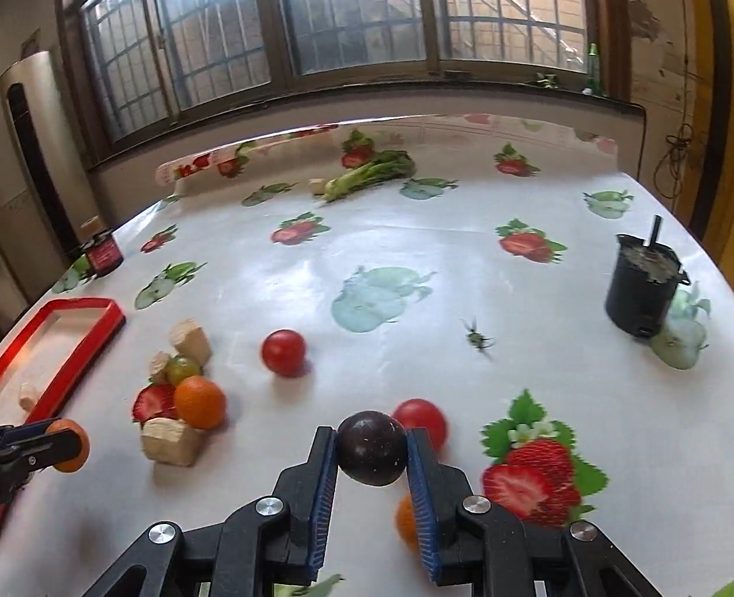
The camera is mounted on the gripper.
### What's the depth of the spot at pixel (592, 425) in this frame? In centimetres, please.
Around 17.7 centimeters

### Is the spot at pixel (564, 171) or is the spot at pixel (536, 300) the farther one from the camera?
The spot at pixel (564, 171)

### Tell me how far into the scene the spot at pixel (357, 111) sits, measured from the camera. In centimetres, please.
Around 123.2 centimeters

### If I'm looking through this camera, how far away is the spot at pixel (386, 433)? In centimetres, please.
Around 11.5 centimeters

### Next: the spot at pixel (503, 412) or the spot at pixel (583, 500), which is closer to the camera?
The spot at pixel (583, 500)

### The spot at pixel (503, 412) and the spot at pixel (592, 425): distance? In centimetres, please.
Around 6.0 centimeters

### Not the pixel distance, the real one: how far is the spot at pixel (536, 300) from the spot at pixel (357, 111)? In centimetres, please.
Around 120.5 centimeters

### How much is the distance from the spot at pixel (583, 500) to the spot at pixel (386, 433)? In centimetres, please.
Around 12.7 centimeters

